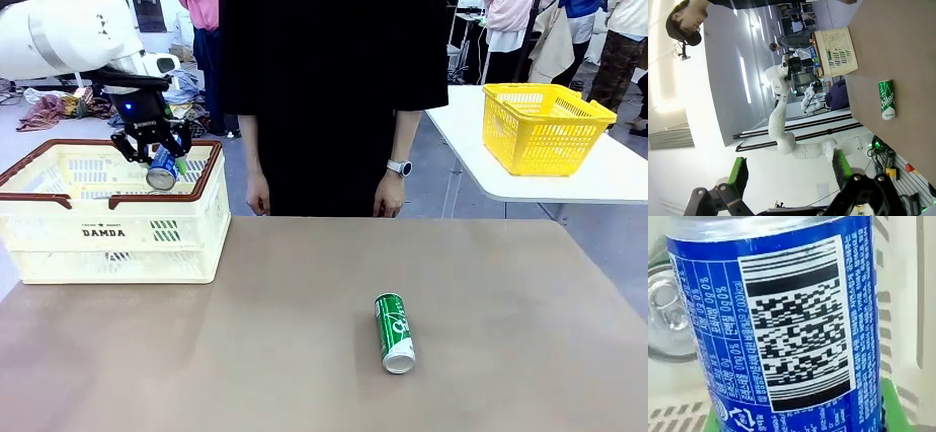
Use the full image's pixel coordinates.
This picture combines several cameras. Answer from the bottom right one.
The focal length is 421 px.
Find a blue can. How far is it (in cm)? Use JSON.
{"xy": [786, 369], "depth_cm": 10.1}
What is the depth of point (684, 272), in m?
0.100
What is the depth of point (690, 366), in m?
0.349
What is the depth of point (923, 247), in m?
0.178
